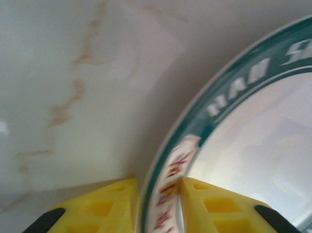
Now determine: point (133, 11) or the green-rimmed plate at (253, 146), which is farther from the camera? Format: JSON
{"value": "green-rimmed plate at (253, 146)"}
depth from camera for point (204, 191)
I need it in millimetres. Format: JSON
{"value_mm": 75}
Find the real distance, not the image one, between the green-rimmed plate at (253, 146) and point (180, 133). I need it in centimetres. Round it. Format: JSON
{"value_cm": 5}
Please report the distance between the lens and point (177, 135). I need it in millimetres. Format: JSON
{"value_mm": 79}
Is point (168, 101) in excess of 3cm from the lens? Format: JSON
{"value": true}
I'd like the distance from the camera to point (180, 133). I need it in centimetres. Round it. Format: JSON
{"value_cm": 8}
